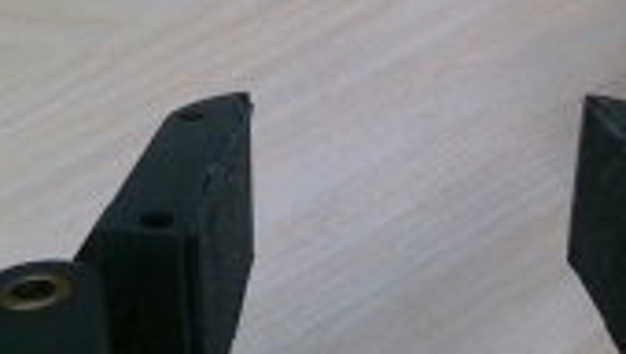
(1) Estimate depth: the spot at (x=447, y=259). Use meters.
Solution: Depth: 0.169 meters.
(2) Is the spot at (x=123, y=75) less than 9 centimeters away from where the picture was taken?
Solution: no
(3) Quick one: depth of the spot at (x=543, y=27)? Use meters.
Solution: It's roughly 0.209 meters from the lens.
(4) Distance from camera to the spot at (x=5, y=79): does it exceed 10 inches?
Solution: no
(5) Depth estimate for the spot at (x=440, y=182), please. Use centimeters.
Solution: The camera is 18.0 centimeters from the spot at (x=440, y=182).
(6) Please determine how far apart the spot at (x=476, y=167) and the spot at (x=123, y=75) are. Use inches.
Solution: Straight line: 3.4 inches.
